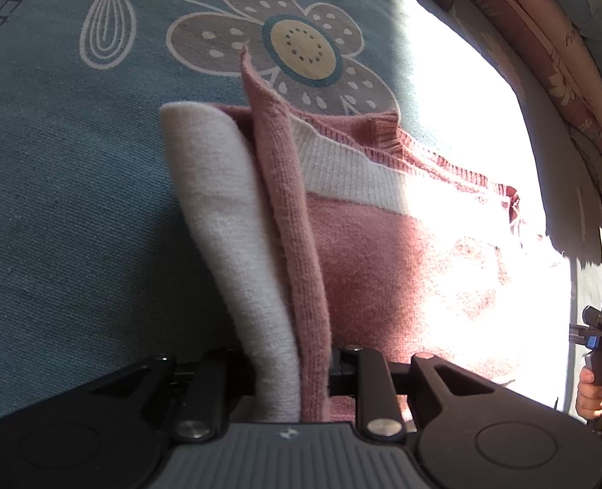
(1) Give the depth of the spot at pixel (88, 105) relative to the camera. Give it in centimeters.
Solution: 12.5 cm
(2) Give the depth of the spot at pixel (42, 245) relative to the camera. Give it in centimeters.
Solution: 10.8 cm
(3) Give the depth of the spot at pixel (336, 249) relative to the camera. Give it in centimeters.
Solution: 15.6 cm
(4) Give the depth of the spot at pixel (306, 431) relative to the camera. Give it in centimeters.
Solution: 6.0 cm
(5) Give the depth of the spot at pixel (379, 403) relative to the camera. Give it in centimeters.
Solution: 6.9 cm
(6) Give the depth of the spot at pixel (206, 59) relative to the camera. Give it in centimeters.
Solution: 16.2 cm
